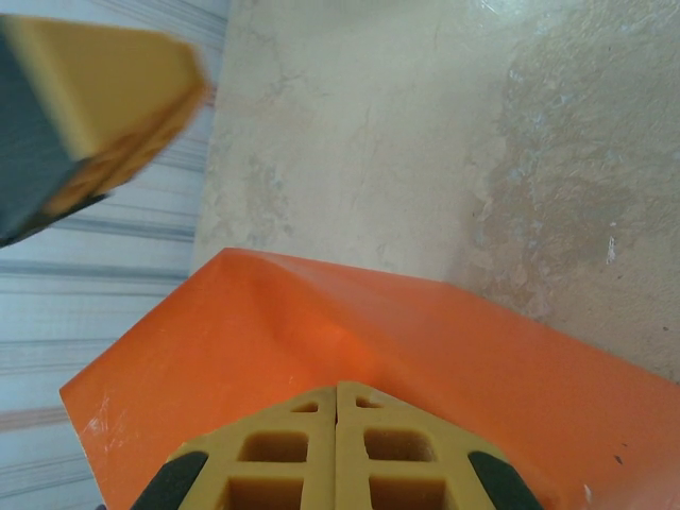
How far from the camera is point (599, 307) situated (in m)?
0.193

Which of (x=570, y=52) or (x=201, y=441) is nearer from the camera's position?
(x=201, y=441)

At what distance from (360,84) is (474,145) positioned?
13.6 centimetres

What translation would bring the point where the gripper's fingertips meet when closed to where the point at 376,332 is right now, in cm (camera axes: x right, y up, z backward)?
(1.0, 1.2, -2.1)

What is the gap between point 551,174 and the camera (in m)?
0.216

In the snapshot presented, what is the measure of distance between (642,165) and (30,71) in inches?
8.92

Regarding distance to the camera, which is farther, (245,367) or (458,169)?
(458,169)

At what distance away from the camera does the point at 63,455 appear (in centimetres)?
65.6

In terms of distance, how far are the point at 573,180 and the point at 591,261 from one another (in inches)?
1.64

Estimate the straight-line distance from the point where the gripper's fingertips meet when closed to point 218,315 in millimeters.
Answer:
63

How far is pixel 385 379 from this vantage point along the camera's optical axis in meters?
0.098

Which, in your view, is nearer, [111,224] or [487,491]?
[487,491]

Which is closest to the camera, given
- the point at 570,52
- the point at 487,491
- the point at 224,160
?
the point at 487,491

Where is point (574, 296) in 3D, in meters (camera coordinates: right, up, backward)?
(0.115, -0.022, -0.202)

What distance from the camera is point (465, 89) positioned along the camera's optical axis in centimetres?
26.3

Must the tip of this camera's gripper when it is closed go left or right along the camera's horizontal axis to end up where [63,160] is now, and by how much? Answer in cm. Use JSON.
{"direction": "left", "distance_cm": 7.4}

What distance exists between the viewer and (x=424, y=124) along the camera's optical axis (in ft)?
0.947

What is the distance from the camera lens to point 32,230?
13.0 centimetres

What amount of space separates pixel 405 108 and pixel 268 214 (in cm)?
21.0

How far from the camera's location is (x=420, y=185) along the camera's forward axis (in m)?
0.287

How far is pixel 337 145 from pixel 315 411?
315 mm

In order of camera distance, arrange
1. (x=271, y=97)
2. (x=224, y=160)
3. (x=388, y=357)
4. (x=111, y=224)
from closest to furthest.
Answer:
1. (x=388, y=357)
2. (x=271, y=97)
3. (x=224, y=160)
4. (x=111, y=224)

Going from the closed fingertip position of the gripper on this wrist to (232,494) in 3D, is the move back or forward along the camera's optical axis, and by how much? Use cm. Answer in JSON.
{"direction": "back", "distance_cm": 3.4}

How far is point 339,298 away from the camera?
0.133 meters

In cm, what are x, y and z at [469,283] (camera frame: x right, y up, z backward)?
(7.9, -1.8, -25.0)

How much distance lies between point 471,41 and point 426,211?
11.0 cm

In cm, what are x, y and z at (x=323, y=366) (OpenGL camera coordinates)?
(-0.4, -3.0, -10.9)
